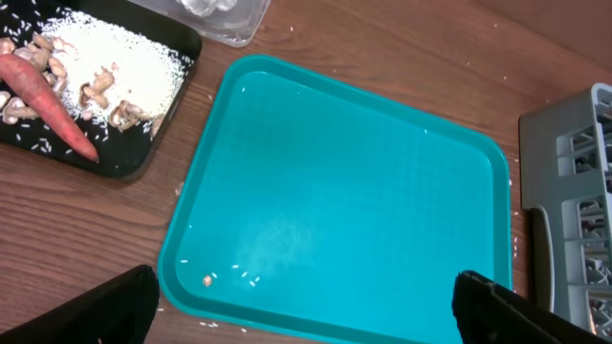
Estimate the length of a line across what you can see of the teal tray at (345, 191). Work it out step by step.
True size: about 40.9 cm
Edges: (188, 170), (511, 283)
Size in the image = sqrt((511 - 188)^2 + (283 - 170)^2) = 342 px
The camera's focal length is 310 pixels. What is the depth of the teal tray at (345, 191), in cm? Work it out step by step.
Depth = focal length * true size / size in the image = 310 * 40.9 / 342 = 37.1 cm
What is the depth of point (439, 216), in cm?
40.1
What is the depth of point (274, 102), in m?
0.38
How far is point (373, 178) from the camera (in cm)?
39.0
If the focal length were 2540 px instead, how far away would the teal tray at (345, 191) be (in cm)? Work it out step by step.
Depth = focal length * true size / size in the image = 2540 * 40.9 / 342 = 303.8 cm
